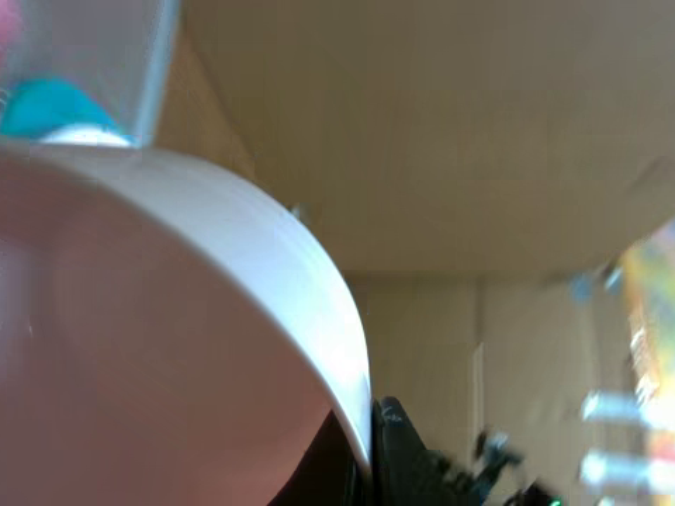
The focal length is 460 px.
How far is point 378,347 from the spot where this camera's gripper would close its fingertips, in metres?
1.131

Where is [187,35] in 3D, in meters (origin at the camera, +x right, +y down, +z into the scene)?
(-0.157, -0.230, 0.492)

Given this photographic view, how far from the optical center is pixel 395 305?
1.233 metres

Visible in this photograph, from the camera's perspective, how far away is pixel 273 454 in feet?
0.397

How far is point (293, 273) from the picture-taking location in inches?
3.16

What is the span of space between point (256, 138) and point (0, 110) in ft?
1.468

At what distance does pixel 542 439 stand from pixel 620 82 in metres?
0.897

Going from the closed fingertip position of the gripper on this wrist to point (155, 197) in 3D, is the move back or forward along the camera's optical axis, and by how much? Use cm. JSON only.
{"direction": "back", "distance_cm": 2.7}

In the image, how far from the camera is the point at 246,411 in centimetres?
12.0

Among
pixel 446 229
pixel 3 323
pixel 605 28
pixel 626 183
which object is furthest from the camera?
pixel 446 229

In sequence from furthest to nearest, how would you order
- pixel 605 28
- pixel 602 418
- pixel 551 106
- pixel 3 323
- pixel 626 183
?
pixel 602 418 > pixel 626 183 > pixel 551 106 > pixel 605 28 > pixel 3 323

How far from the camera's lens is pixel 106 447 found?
12.1cm

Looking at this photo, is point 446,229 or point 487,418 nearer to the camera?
point 446,229

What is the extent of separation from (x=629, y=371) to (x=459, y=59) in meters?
1.014

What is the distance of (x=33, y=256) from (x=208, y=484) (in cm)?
7.1

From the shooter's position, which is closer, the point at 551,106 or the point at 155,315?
the point at 155,315

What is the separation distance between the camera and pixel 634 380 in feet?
3.651

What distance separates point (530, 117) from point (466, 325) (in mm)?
725

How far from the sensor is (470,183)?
0.749 metres

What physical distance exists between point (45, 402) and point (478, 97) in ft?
1.828

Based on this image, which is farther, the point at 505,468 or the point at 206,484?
the point at 505,468

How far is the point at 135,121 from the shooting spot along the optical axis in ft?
0.770

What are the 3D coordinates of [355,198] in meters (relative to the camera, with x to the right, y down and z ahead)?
(0.034, -0.099, 0.835)

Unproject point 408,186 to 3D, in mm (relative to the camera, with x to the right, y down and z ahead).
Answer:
(122, -114, 776)

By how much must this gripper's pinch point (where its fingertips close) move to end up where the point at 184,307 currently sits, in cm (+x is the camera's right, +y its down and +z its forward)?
(-4.2, -2.1, 1.7)

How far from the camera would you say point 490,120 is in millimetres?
597

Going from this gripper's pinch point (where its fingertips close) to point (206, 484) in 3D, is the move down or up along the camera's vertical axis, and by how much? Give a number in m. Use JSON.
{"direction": "down", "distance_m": 0.027}
